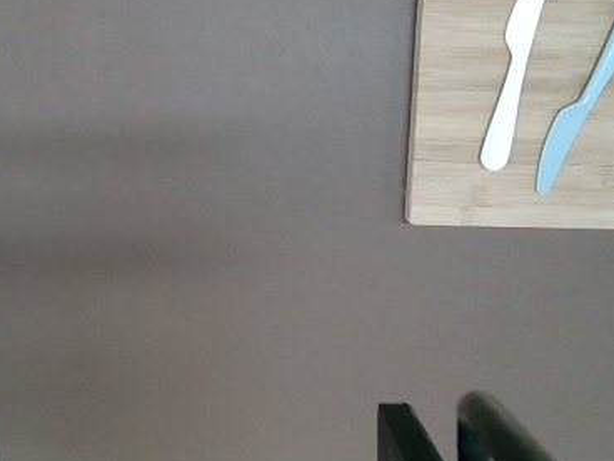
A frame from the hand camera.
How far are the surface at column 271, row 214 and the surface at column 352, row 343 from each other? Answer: I'd say 13.9cm.
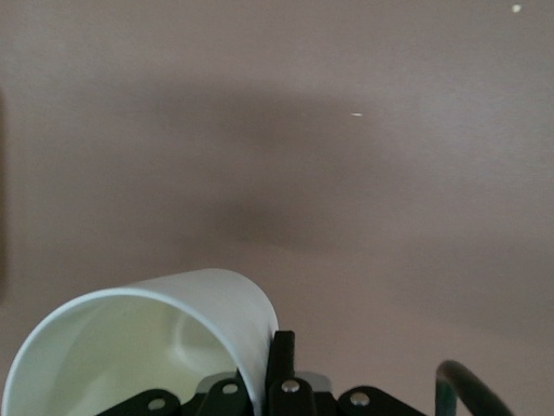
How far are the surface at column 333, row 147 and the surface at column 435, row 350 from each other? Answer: I'd say 18.1cm.
